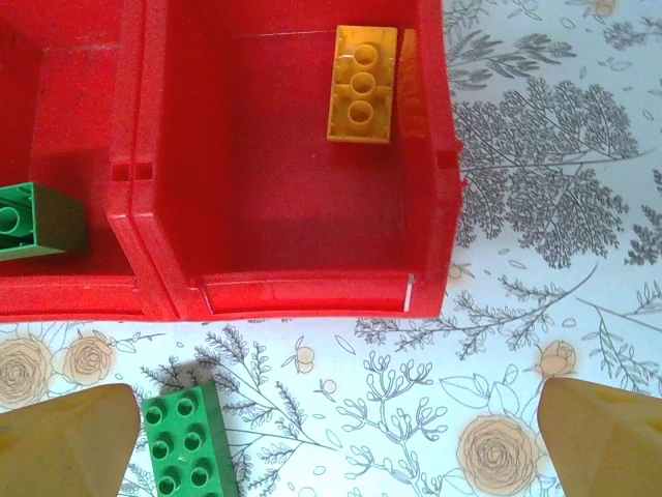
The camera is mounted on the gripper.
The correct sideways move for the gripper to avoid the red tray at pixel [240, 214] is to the right.
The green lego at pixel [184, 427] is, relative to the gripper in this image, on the left.
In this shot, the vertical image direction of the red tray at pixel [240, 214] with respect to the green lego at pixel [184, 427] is up.
